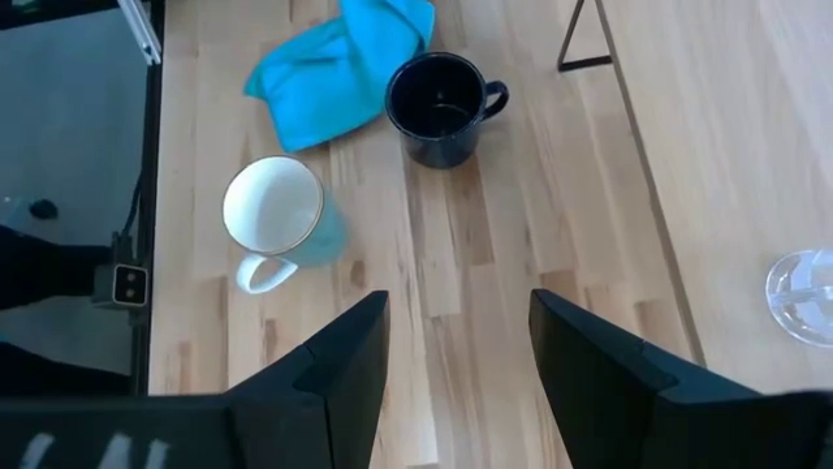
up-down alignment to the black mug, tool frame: Up by 3.9 cm.
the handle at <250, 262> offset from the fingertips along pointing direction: 26.1 cm.
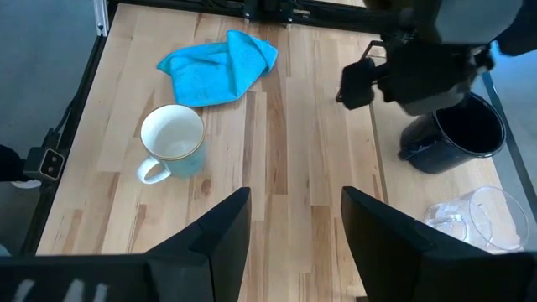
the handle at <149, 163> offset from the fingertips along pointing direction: 27.9 cm.
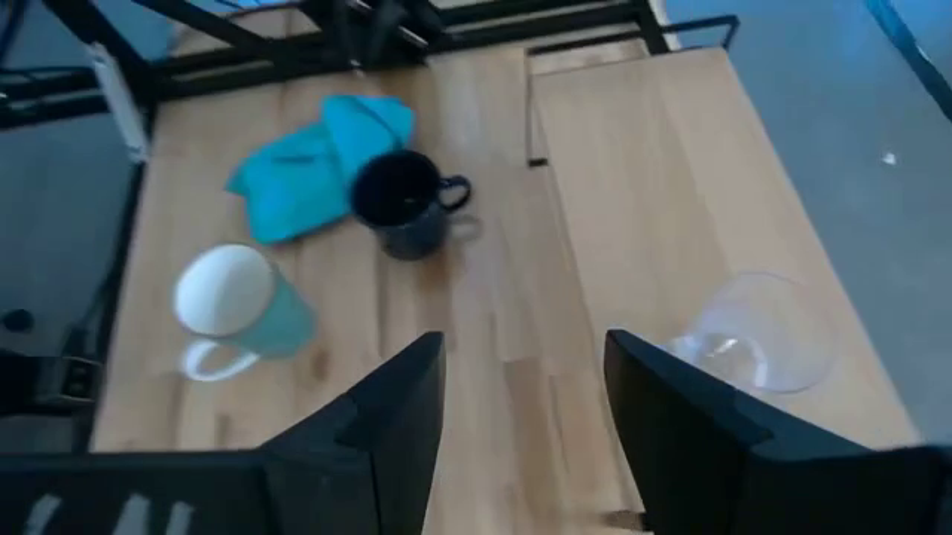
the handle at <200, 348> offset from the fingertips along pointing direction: 29.5 cm.
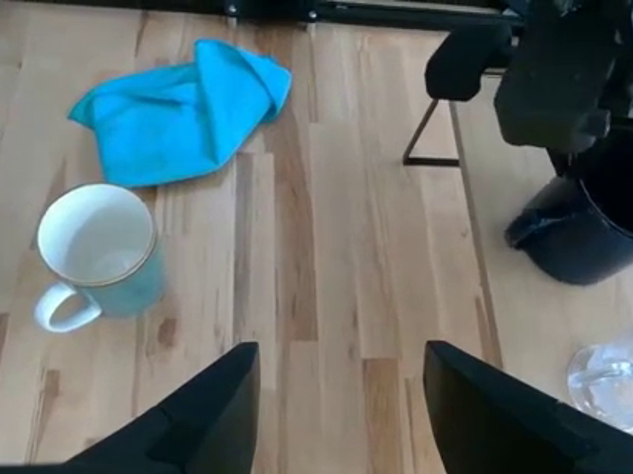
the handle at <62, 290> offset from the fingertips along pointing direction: 28.0 cm.
